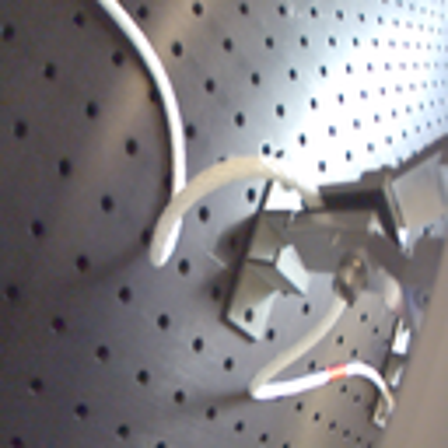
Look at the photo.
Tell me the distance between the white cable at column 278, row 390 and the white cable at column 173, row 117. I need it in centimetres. 14.7 centimetres
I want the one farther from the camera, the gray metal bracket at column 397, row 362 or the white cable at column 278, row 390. the gray metal bracket
